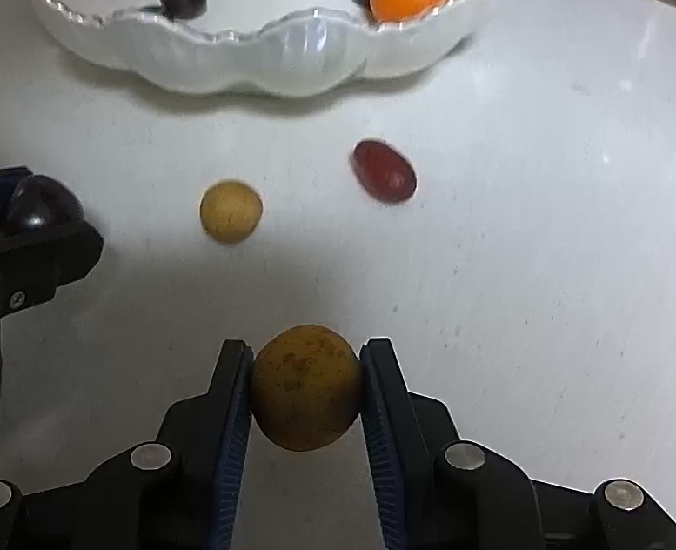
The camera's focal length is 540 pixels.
The distance between the lens and point (x=590, y=347) is 7.0 inches.
Point (x=363, y=472) has a depth from the camera of 5.9 inches.
Out of point (x=616, y=235) and point (x=161, y=398), the one further from the camera is point (x=616, y=235).
From the lens, point (x=473, y=454) is about 3.1 inches away.
Going straight from point (x=363, y=472) to point (x=590, y=347) covers 3.6 inches.
The distance from the camera to point (x=40, y=272) comes out to 4.9 inches.
